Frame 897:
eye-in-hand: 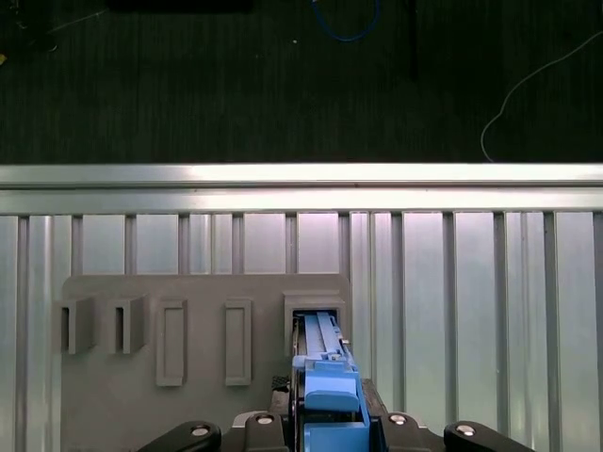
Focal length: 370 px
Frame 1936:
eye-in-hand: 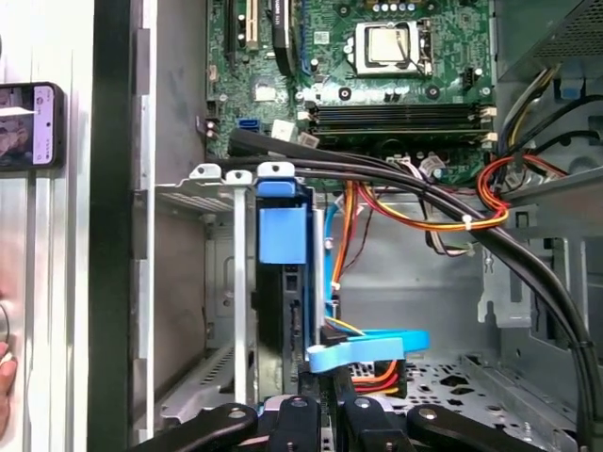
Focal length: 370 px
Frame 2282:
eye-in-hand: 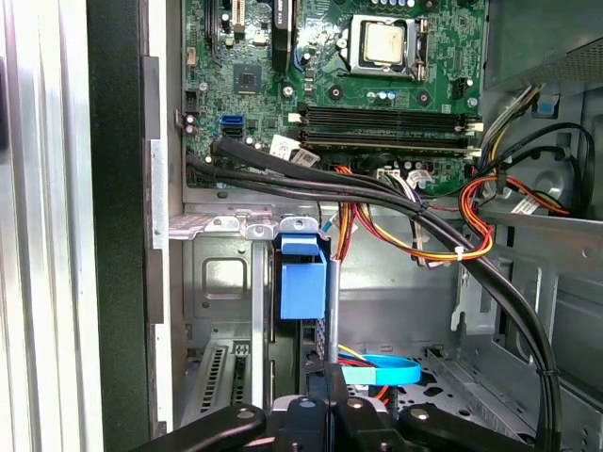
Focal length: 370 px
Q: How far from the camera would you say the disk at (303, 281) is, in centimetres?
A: 17
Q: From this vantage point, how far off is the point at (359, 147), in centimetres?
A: 29
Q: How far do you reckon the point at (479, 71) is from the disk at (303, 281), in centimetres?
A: 26
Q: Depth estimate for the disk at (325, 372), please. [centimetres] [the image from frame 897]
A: 13
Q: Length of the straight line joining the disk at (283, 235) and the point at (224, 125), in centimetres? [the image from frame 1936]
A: 18
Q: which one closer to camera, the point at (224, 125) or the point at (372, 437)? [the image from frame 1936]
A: point at (372, 437)
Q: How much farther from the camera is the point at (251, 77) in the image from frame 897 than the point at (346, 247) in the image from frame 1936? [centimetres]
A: 86
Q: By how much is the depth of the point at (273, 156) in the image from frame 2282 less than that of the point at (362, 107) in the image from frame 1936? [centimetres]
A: 8
